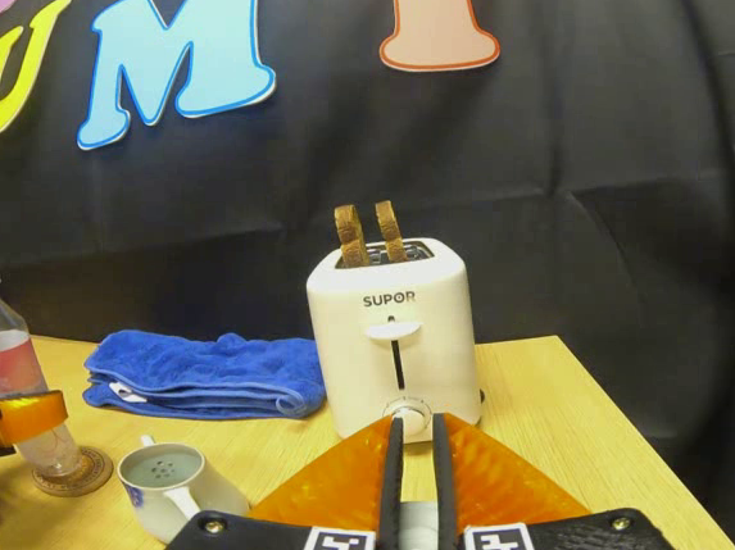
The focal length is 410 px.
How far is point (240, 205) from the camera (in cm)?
49.0
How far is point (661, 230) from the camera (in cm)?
42.9
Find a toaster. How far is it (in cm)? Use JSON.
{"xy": [390, 310], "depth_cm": 27.4}
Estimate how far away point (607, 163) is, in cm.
46.0
